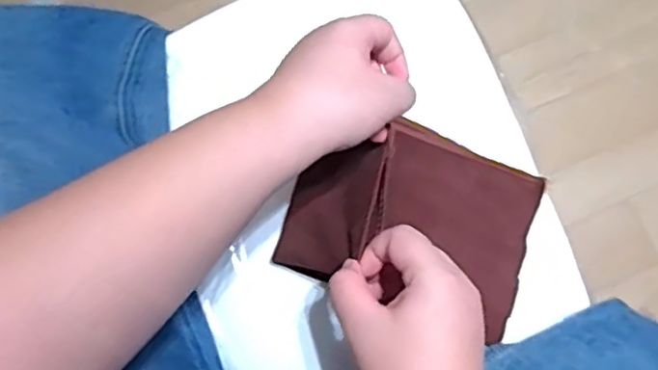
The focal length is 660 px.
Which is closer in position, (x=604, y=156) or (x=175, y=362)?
(x=175, y=362)

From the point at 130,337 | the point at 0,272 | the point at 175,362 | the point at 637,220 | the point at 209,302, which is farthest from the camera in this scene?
the point at 637,220

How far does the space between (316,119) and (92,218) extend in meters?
0.133

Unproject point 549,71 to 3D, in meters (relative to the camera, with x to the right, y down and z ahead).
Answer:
(0.367, -0.189, 1.097)

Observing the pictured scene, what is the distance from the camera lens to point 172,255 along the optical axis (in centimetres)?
34.7

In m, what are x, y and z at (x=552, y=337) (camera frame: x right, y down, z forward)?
(0.168, 0.115, 0.497)

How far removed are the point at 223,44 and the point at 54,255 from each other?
311 mm

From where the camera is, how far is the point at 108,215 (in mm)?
331

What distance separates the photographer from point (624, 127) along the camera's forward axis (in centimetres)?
107.0

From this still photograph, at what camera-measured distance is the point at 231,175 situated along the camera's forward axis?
35.3 centimetres

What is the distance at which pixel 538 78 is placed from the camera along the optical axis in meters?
1.092

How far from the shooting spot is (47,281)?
0.313 m

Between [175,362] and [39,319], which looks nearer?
[39,319]

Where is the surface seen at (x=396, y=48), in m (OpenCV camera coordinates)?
(0.048, -0.097, 0.469)

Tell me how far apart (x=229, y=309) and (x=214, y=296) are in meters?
0.017

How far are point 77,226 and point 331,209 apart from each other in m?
0.211

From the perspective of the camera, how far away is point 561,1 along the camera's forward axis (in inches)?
44.00

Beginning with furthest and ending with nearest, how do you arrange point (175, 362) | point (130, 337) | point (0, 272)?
1. point (175, 362)
2. point (130, 337)
3. point (0, 272)

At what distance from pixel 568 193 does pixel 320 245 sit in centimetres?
69.9

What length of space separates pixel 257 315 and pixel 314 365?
6.0cm

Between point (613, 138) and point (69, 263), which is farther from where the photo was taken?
point (613, 138)

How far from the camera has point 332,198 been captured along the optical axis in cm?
50.0

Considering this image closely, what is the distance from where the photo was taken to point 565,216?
1.051 metres
